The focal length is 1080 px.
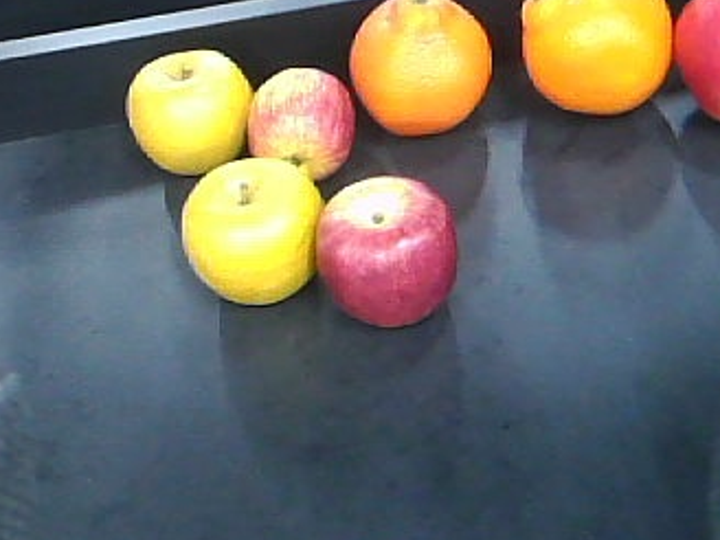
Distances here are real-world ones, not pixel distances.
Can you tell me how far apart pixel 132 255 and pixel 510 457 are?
270 mm

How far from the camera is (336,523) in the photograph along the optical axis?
0.52 meters

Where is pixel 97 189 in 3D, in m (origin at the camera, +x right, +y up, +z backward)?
(-0.173, 0.053, -0.719)

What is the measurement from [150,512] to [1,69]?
342 mm

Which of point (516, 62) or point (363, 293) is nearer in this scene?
point (363, 293)

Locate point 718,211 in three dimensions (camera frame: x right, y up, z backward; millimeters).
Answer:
(206, 33, -621)

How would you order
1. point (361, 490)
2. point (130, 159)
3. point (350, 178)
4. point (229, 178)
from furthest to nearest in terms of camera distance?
point (130, 159) > point (350, 178) > point (229, 178) > point (361, 490)

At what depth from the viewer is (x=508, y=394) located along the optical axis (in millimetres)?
556

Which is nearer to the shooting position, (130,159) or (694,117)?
(694,117)

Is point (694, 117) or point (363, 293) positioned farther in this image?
point (694, 117)

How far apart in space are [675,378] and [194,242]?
260 mm

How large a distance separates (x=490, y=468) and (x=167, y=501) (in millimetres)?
156

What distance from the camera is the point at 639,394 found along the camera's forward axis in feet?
1.78

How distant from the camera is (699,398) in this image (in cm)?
53.6

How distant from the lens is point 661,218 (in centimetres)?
62.5

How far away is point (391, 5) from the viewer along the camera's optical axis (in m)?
0.67

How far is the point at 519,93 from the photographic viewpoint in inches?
28.58

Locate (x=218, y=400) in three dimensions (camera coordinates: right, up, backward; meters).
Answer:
(-0.074, -0.068, -0.580)

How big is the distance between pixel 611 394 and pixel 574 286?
74 millimetres

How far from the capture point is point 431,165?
68.7 cm

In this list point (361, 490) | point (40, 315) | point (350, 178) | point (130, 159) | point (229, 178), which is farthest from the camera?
point (130, 159)

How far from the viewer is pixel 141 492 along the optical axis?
1.796 feet

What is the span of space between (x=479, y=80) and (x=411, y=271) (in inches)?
6.91
